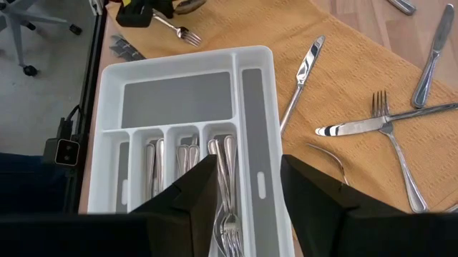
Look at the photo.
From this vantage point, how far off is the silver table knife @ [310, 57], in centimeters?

41.7

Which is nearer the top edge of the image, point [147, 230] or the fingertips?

the fingertips

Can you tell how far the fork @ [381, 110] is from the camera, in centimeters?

37.6

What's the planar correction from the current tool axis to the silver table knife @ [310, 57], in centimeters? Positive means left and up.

[-13.7, +2.9]

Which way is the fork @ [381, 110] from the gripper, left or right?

right

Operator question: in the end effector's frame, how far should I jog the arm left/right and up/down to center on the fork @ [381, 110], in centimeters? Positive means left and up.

[-23.8, -4.9]

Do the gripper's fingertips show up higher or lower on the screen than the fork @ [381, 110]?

lower

